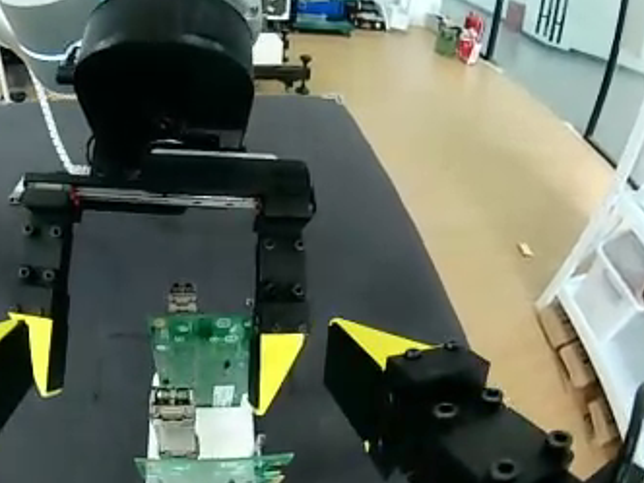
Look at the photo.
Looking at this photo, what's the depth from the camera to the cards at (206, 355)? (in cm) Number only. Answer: 22.5
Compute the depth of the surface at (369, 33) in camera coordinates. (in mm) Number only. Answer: 3635
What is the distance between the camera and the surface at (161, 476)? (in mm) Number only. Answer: 157
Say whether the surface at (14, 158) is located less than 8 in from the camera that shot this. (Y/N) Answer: N
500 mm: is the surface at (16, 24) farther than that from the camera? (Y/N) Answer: N
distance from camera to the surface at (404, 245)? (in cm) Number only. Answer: 48.8
